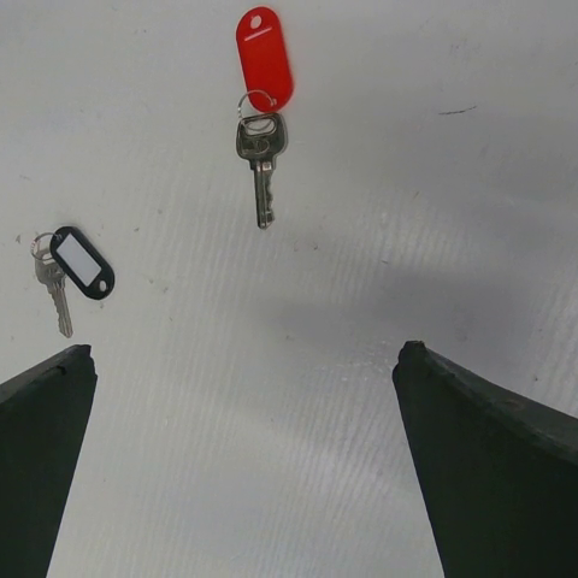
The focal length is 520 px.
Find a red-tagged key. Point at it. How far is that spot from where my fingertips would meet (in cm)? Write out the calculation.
Where the fingertips would meet: pixel (244, 355), depth: about 14.9 cm
Red-tagged key: pixel (260, 33), depth: about 23.8 cm
Ahead = object depth - fingertip depth = 23.8 - 14.9 = 8.9 cm
Right of the fingertips: about 0.7 cm
Down from the fingertips: about -13.8 cm
Straight-line distance = sqrt(ahead^2 + right^2 + down^2) = sqrt(8.9^2 + 0.7^2 + (-13.8)^2) = 16.4 cm
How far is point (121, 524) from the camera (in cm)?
29.0
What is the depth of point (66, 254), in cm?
28.9
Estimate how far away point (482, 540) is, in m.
0.096
